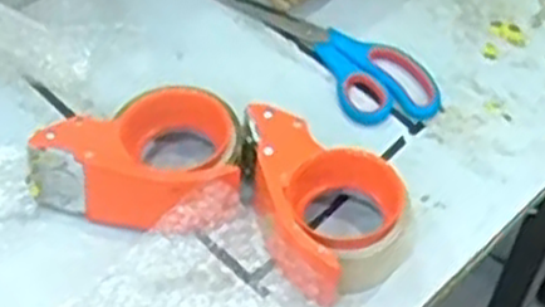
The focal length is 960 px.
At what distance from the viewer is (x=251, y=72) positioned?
789 mm

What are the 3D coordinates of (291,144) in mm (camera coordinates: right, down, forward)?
(14, -7, 669)

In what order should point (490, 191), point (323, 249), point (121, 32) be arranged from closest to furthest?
point (323, 249), point (490, 191), point (121, 32)

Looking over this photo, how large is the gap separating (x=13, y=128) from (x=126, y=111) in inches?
4.25

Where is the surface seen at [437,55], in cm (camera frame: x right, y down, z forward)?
(13.8, -8.1, 79.6)

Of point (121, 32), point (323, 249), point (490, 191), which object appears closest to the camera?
point (323, 249)

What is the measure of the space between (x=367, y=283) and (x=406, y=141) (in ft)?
0.451

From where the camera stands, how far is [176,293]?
655 millimetres

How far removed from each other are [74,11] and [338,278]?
33.2cm

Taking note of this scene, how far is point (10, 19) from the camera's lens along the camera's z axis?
691 millimetres

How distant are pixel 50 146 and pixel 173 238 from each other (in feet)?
0.343

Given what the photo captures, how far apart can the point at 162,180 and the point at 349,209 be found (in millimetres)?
141

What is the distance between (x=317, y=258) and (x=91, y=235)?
168 millimetres

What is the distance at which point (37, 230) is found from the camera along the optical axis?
2.250 ft

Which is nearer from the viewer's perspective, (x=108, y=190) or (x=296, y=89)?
(x=108, y=190)

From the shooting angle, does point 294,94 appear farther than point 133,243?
Yes

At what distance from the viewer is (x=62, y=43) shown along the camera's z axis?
76.9cm

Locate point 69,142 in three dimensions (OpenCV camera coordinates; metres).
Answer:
(-0.140, -0.007, 0.666)

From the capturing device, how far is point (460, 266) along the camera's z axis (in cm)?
68.5

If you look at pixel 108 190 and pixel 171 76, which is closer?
pixel 108 190

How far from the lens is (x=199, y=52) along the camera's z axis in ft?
2.618

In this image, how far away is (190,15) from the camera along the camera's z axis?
82.4cm

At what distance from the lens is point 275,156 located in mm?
662
